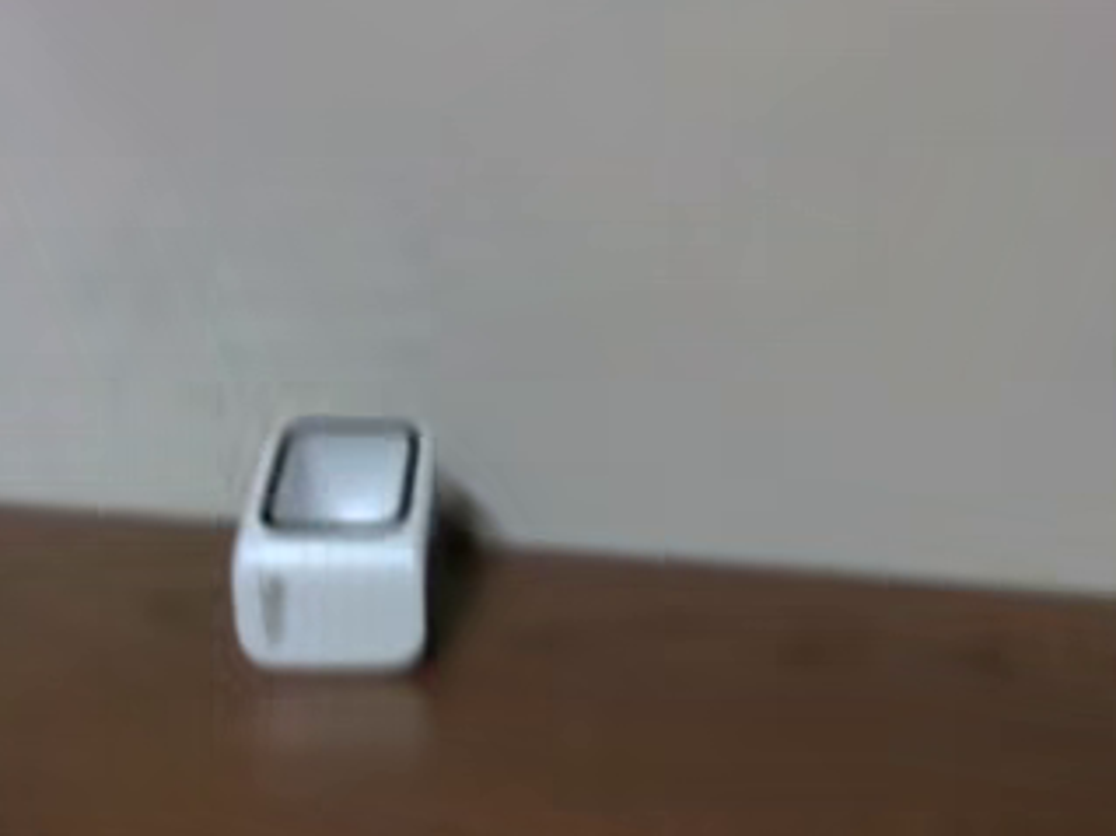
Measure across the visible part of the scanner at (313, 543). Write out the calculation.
Real size ≈ 9.0 cm
Edges: (236, 543), (432, 543)
Size in the image = 432 - 236 = 196 px
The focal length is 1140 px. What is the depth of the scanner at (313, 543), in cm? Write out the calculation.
Distance = focal length × real size / size in the image = 1140 × 9.0 / 196 = 52.3 cm
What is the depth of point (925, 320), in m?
0.584
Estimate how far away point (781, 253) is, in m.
0.579
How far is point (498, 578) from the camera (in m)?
0.643
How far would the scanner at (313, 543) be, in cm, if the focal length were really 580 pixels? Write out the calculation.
Distance = focal length × real size / size in the image = 580 × 9.0 / 196 = 26.6 cm
